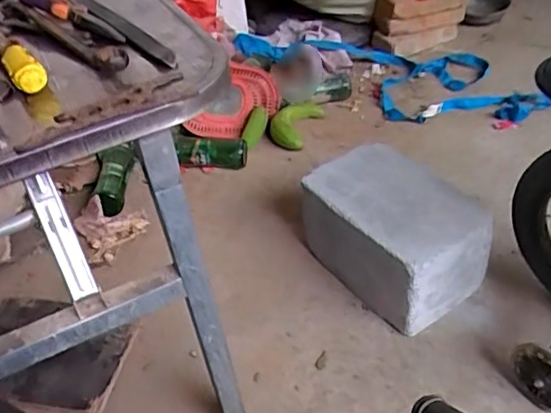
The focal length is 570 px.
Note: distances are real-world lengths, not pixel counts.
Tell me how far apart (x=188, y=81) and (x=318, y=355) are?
0.604 meters

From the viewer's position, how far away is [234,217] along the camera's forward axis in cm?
131.6

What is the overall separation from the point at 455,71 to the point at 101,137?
1065 mm

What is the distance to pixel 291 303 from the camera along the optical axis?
3.572ft

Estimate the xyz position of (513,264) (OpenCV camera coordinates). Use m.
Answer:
(0.458, 0.111, 1.093)

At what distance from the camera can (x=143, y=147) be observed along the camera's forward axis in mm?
572

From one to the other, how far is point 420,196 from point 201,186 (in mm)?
597

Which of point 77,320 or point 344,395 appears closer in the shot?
point 77,320

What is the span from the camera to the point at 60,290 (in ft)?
3.923

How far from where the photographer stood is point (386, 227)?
924 mm

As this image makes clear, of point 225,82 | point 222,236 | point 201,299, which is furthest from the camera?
point 222,236

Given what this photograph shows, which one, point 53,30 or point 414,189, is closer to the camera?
point 53,30

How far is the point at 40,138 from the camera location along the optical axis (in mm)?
524

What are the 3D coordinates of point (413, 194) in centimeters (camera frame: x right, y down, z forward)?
(23.5, -2.0, 97.0)

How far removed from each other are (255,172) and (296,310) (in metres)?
0.415

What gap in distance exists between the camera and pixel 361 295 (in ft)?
3.528

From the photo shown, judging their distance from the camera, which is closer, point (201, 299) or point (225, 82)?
point (225, 82)

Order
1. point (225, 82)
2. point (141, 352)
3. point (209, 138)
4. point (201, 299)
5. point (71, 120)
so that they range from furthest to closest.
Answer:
point (209, 138), point (141, 352), point (201, 299), point (225, 82), point (71, 120)

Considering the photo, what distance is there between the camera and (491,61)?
1.354 metres

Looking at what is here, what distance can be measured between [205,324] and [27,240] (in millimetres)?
638

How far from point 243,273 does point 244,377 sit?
0.786 feet

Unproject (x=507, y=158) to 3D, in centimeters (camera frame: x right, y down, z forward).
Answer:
(51.5, -10.7, 126.1)

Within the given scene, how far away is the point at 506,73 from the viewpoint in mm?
1335
